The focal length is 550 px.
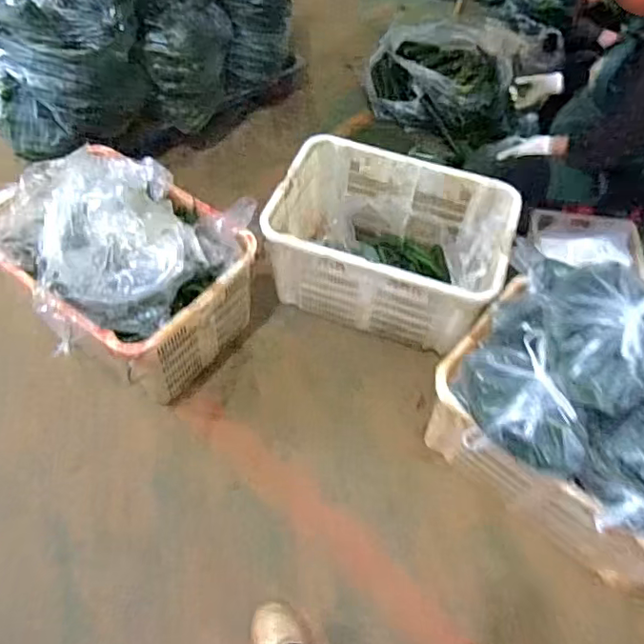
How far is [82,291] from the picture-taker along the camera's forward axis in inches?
48.92

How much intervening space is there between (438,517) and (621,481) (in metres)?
0.498

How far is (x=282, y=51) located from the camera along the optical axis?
207.9 cm

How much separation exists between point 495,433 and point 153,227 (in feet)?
2.867

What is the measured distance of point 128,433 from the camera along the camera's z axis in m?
1.501

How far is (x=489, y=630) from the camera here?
1.257m

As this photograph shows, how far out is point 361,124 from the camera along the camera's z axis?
2146mm

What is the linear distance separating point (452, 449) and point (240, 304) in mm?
696

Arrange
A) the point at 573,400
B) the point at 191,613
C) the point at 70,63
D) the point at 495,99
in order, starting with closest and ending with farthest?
the point at 573,400, the point at 191,613, the point at 70,63, the point at 495,99

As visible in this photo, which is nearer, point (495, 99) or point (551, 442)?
point (551, 442)

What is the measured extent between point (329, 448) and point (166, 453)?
0.439 m

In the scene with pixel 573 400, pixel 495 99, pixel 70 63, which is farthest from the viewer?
pixel 495 99

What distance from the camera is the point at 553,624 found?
1224mm

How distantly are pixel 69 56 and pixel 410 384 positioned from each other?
4.442 ft

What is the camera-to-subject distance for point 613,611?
4.092ft

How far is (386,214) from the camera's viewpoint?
5.402ft

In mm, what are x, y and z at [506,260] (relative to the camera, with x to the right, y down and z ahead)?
(477, -159, 1416)

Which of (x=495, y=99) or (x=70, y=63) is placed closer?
(x=70, y=63)

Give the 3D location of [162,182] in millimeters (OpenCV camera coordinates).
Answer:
(-425, -372, 1460)

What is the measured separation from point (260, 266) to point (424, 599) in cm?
98.7

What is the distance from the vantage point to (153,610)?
4.145 feet

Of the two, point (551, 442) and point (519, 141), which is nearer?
point (551, 442)

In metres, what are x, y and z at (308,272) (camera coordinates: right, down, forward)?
(-0.039, -0.138, 1.538)
